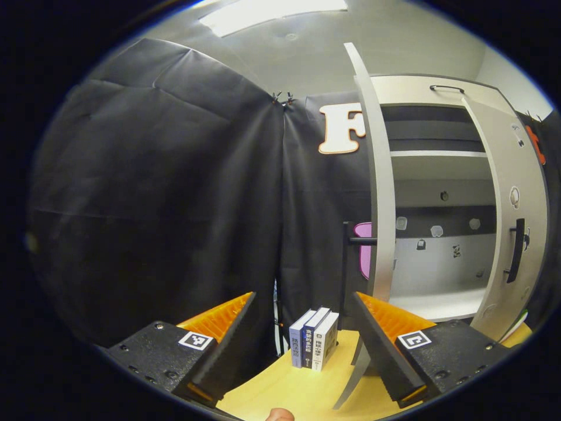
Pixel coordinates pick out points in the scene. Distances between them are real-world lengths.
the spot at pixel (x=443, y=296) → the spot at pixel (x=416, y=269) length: 0.158 meters
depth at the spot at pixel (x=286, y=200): 0.746 meters
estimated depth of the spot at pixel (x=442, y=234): 0.444 meters
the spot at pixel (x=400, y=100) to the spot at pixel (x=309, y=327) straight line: 0.729 meters
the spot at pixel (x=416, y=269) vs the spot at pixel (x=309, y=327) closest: the spot at pixel (x=309, y=327)
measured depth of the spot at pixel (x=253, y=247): 0.577 meters
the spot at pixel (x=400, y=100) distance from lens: 0.326 meters
